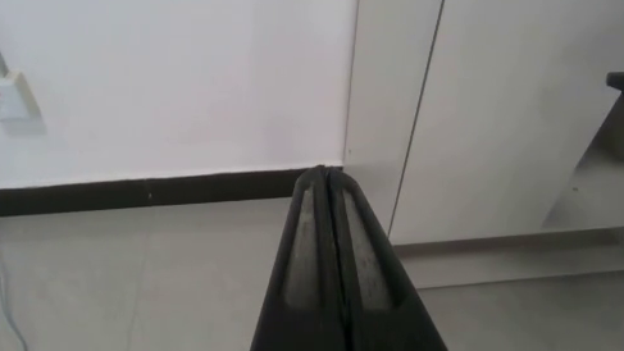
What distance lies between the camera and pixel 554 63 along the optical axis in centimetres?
43.7

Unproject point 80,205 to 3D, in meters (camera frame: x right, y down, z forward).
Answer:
(-0.422, 0.054, 0.730)

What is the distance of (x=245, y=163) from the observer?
0.75 meters

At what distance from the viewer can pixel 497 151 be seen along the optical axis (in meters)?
0.50

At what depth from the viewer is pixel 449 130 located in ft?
1.53

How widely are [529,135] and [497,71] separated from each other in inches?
4.26

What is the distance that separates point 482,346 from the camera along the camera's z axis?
0.63 m

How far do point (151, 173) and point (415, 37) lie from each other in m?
0.52

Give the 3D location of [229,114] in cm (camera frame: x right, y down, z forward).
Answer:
(-13.7, -10.1, 69.0)

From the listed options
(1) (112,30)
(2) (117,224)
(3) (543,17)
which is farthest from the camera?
(2) (117,224)

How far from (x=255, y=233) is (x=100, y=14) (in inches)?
16.38

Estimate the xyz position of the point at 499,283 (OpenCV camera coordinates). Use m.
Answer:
(0.317, 0.185, 0.714)

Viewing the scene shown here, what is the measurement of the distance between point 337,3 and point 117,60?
33.2 centimetres

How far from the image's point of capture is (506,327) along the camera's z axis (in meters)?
0.66

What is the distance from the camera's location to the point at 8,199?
701 mm

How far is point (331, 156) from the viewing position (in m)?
0.77

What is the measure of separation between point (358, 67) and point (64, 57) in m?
0.43

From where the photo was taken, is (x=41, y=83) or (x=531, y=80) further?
(x=41, y=83)

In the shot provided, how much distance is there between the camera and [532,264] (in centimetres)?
73.9

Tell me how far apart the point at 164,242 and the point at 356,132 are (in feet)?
1.25

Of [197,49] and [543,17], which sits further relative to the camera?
[197,49]

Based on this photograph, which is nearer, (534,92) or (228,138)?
(534,92)

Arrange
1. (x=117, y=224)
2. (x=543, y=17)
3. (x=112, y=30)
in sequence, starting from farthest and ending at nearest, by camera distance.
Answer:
(x=117, y=224)
(x=112, y=30)
(x=543, y=17)
